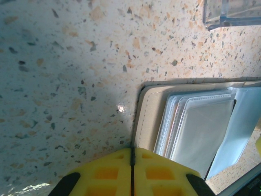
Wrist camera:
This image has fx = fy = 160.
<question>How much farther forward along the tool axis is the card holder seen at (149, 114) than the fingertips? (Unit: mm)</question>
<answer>6 millimetres.</answer>
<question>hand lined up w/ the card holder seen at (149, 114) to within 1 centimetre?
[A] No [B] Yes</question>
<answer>A</answer>
